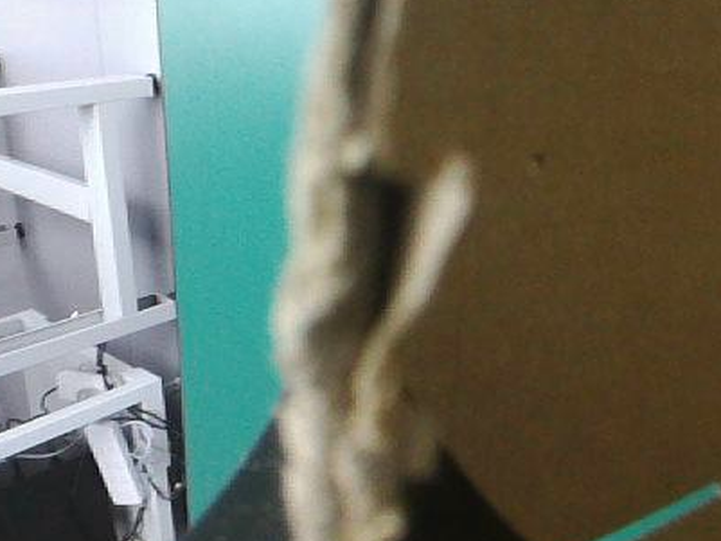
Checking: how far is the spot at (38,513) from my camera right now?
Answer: 2845 millimeters
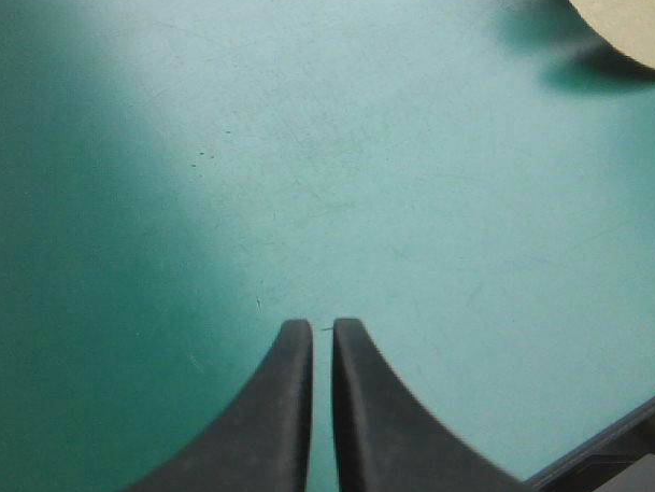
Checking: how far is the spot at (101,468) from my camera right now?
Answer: 318 millimeters
